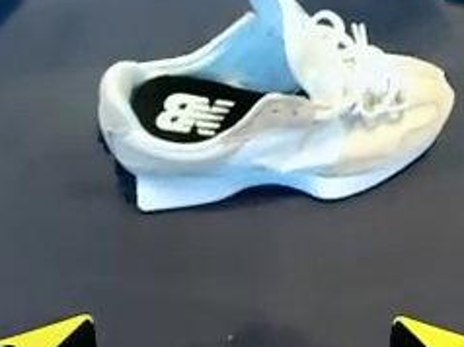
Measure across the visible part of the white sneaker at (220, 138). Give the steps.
True size ≈ 22.1 cm
Edge pixels: (133, 188), (379, 49)
Size in pixels = sqrt((379 - 133)^2 + (188 - 49)^2) = 283 px
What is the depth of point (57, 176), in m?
0.36
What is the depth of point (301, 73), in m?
0.22
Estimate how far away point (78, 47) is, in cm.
42.6
